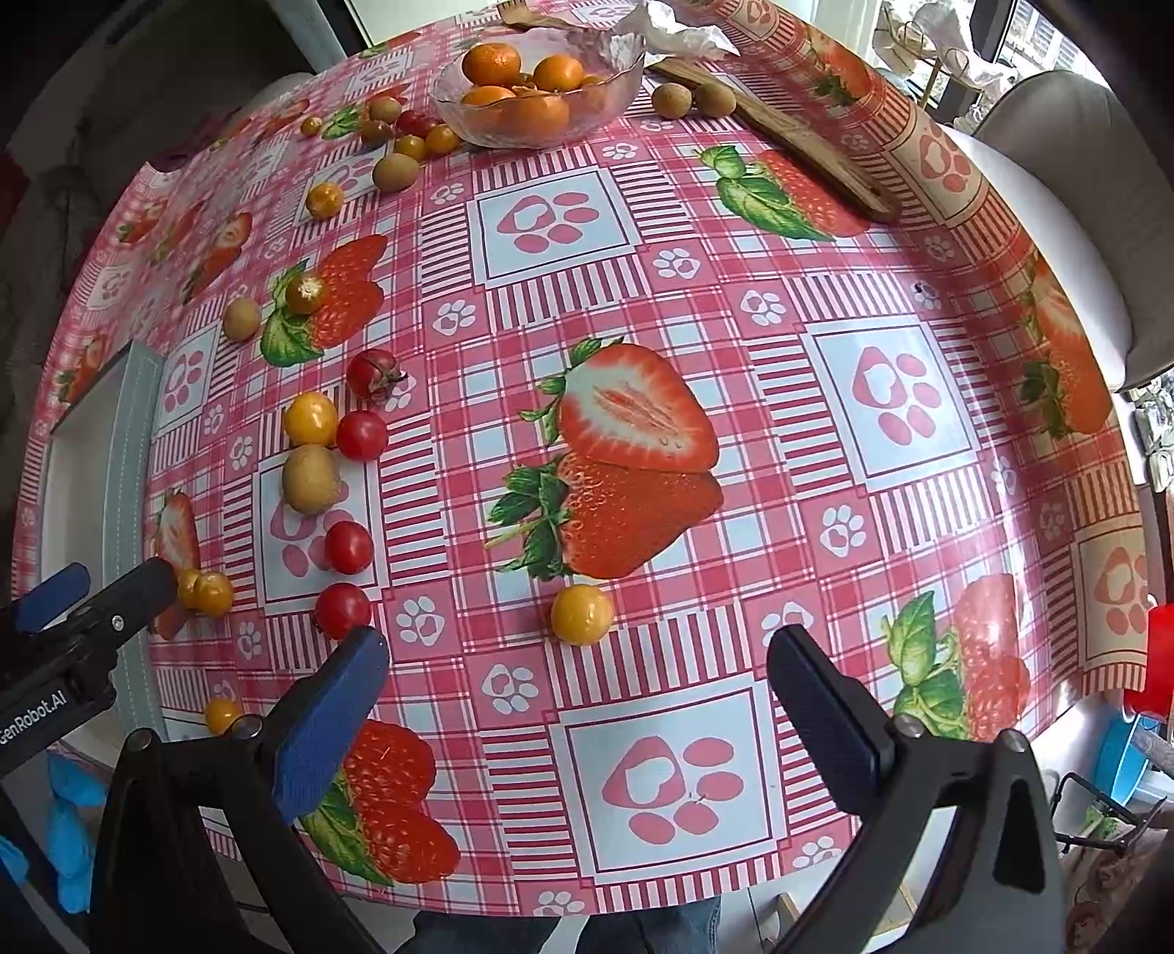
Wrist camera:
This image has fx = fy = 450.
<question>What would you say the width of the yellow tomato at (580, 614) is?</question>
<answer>0.019 m.</answer>
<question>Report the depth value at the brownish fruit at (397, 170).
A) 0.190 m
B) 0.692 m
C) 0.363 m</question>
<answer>A</answer>
